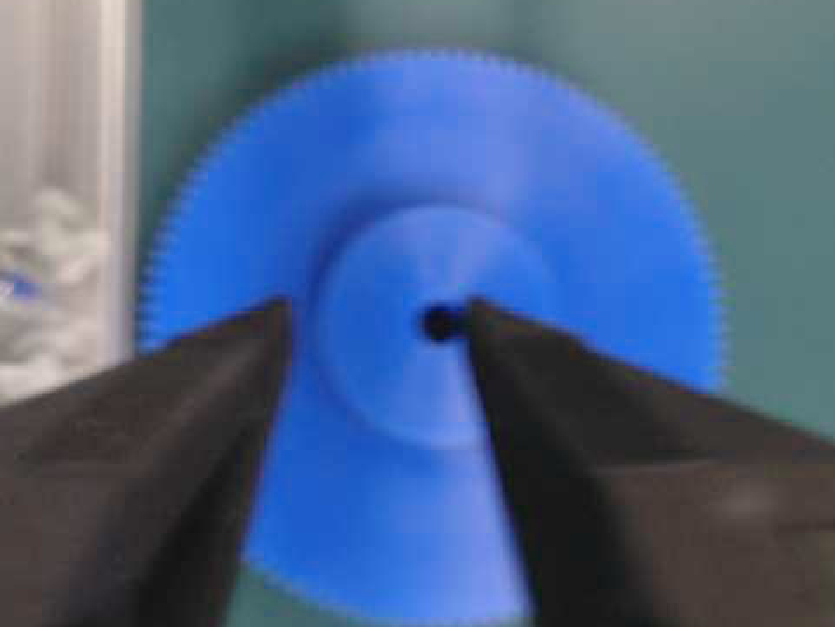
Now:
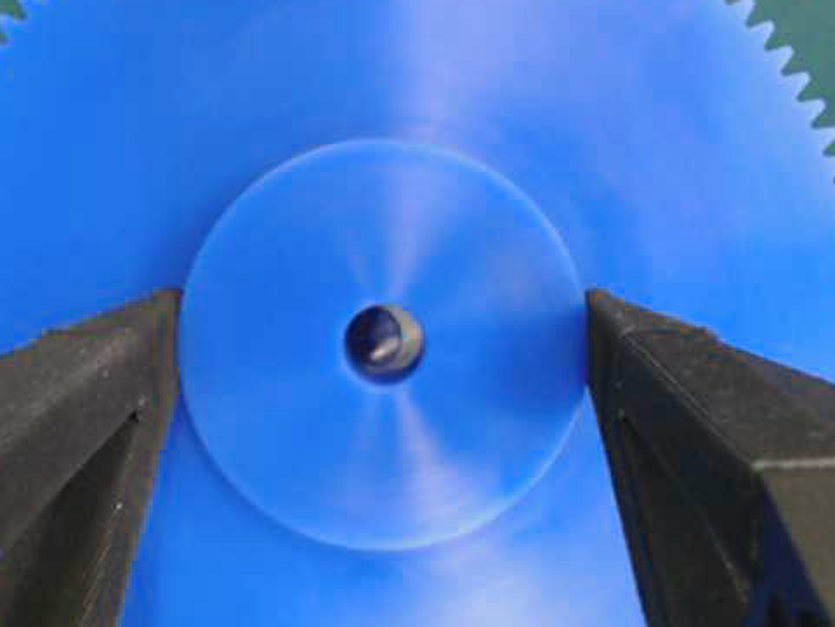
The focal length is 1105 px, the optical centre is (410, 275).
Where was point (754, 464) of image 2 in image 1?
on the gripper
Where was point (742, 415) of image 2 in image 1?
on the gripper
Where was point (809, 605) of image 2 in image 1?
on the gripper
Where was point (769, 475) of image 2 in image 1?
on the gripper
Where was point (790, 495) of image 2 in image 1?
on the gripper
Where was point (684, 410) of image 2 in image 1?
on the gripper
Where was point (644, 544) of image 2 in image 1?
on the gripper
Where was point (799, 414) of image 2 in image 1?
on the gripper
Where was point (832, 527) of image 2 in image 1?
on the gripper
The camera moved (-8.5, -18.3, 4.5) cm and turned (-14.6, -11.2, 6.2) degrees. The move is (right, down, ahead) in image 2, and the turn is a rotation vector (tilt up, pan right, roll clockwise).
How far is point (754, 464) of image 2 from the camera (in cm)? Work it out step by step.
Same point in image 1: it moves with the camera, so can't triangulate
Depth by eye ≈ 9.8 cm
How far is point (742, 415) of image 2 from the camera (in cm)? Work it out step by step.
Same point in image 1: it moves with the camera, so can't triangulate
Depth by eye ≈ 10.9 cm
